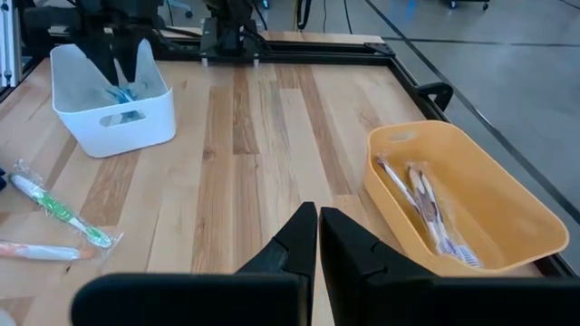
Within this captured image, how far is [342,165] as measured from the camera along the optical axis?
443 millimetres

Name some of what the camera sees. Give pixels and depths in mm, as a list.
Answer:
- yellow tray (471, 186): 383 mm

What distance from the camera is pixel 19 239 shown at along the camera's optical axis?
313mm

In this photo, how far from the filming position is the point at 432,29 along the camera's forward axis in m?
3.386

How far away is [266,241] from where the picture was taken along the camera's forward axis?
34.1 cm

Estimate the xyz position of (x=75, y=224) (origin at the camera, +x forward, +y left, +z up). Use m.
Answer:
(0.329, 0.242, -0.068)

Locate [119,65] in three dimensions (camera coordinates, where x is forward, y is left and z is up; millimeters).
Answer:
(442, 258, 149)

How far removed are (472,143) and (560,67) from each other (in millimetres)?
3701

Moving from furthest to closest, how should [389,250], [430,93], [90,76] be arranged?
[430,93] → [90,76] → [389,250]

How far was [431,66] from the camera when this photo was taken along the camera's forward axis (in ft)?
8.784

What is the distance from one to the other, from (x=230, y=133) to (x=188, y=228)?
17.9 centimetres

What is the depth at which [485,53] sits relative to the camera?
119.43 inches

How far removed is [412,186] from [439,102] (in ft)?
0.924

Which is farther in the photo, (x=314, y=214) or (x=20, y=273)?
(x=20, y=273)

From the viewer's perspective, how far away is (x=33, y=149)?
0.403m

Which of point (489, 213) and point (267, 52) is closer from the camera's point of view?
point (489, 213)

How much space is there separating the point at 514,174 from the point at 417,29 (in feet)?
7.369

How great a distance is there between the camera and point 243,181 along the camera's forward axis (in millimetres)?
402
